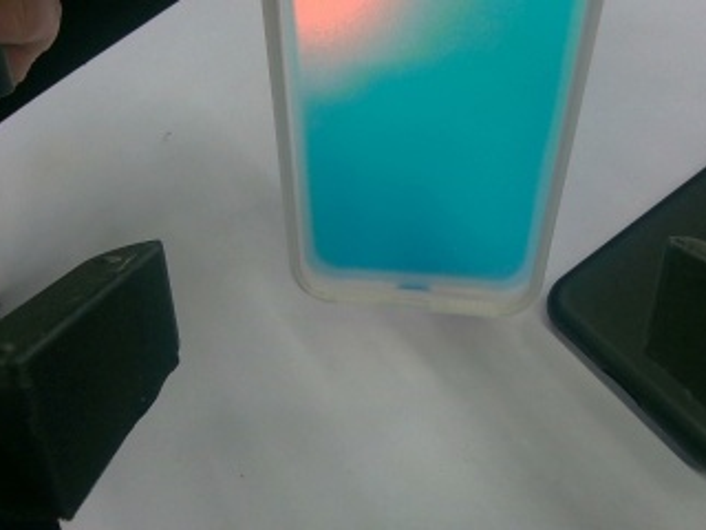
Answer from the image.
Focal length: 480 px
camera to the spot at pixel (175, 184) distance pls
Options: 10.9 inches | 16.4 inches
10.9 inches
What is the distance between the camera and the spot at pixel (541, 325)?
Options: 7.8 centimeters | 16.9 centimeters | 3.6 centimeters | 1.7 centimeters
16.9 centimeters
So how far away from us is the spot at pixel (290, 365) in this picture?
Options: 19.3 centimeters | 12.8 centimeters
19.3 centimeters
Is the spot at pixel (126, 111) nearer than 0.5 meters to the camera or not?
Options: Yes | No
Yes
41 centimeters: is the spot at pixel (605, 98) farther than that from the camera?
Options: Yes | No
No
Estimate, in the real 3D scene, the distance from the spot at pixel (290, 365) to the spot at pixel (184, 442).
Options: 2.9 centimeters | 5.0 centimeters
5.0 centimeters
